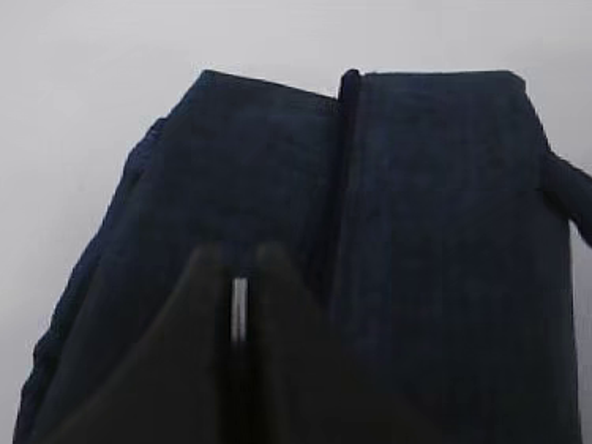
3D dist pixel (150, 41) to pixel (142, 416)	20.6 inches.
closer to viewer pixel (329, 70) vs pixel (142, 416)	Pixel (142, 416).
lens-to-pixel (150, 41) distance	22.3 inches.
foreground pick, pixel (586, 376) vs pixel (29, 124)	Pixel (586, 376).
